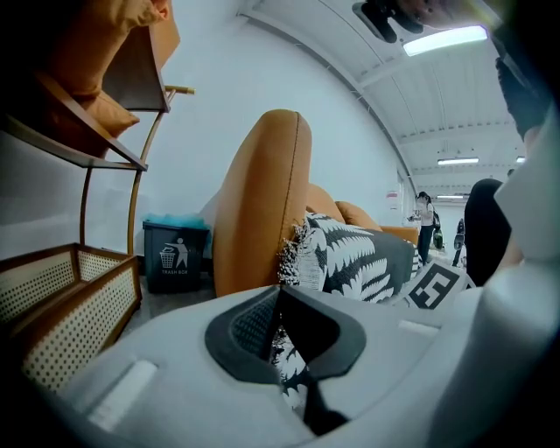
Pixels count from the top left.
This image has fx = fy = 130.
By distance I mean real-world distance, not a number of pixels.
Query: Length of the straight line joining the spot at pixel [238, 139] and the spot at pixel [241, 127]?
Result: about 10.4 centimetres
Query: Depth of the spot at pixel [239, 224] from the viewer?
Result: about 15.5 centimetres
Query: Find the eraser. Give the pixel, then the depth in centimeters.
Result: This photo doesn't show any eraser.
